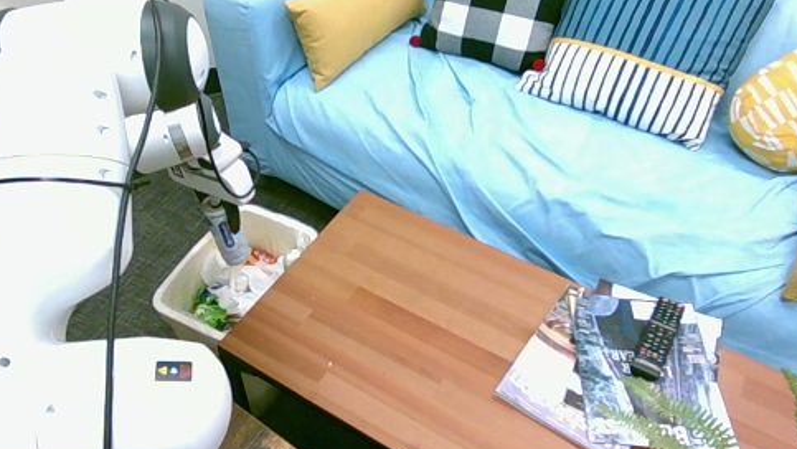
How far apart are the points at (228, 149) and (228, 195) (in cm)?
8.8
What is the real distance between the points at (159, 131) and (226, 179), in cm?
16.2
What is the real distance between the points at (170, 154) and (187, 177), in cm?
21.4
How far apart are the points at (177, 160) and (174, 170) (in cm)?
22.0
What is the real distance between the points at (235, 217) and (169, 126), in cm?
29.0
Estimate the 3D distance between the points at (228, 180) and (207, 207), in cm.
16.1
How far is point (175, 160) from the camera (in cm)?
100.3
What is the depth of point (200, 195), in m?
1.231
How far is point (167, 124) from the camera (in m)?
0.976
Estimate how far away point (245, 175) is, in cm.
112.6
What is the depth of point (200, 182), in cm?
118.1
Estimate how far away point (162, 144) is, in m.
0.976
